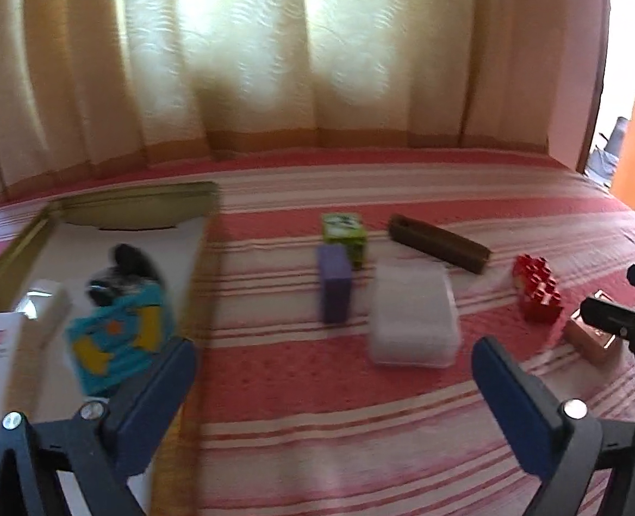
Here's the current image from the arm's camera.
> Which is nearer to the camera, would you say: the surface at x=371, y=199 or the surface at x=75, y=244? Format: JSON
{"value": "surface at x=75, y=244"}
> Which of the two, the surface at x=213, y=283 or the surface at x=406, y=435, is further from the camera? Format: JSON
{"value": "surface at x=213, y=283"}
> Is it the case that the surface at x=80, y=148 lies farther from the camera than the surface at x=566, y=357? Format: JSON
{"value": true}
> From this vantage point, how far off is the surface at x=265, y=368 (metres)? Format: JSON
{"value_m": 0.188}
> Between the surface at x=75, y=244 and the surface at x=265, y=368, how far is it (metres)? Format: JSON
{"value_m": 0.233}
